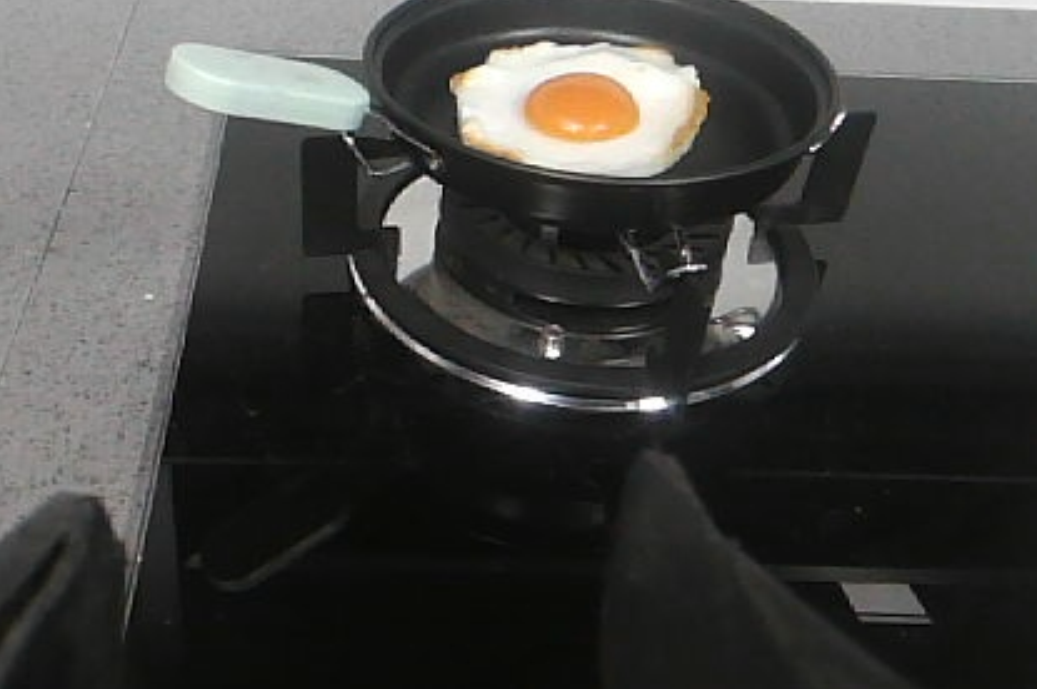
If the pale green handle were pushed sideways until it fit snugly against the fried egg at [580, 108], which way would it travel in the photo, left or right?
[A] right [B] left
A
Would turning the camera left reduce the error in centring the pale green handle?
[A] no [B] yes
B
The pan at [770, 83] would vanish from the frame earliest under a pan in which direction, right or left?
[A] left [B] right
A
